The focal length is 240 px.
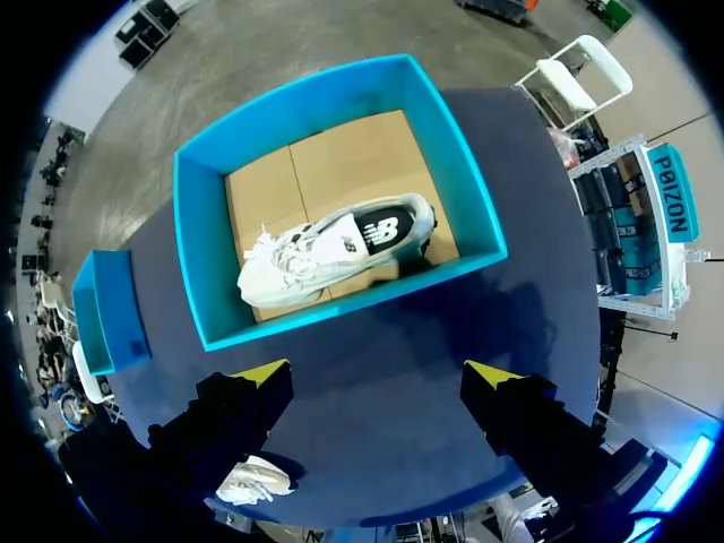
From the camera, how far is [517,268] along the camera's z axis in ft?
1.176

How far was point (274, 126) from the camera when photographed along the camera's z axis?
11.42 inches

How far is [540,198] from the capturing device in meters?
0.354

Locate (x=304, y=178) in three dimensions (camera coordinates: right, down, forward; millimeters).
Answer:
(-121, -166, 358)

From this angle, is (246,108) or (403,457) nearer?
(246,108)

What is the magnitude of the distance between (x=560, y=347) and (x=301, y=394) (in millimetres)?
508

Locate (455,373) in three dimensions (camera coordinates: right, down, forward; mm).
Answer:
(131, 162, 366)

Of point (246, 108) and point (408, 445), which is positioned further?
point (408, 445)

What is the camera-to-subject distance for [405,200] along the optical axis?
0.840 ft

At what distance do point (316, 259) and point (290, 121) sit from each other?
234 millimetres

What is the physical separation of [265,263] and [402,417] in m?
0.339

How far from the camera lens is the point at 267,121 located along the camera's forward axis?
0.272 meters

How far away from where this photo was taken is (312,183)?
0.358 m

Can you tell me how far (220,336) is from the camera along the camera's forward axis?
0.263 metres

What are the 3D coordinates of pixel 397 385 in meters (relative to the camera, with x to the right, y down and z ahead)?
(0.033, 0.179, 0.369)

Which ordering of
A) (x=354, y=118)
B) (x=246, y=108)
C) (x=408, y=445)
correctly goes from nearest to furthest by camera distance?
(x=246, y=108) < (x=354, y=118) < (x=408, y=445)

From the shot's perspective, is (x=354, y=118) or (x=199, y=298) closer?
(x=199, y=298)

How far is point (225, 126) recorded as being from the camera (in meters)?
0.236

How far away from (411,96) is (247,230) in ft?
1.129

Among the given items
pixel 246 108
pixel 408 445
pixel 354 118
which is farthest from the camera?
pixel 408 445

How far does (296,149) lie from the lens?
1.165 ft

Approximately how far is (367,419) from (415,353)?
0.153 m

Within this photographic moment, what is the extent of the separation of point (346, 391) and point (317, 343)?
99 millimetres
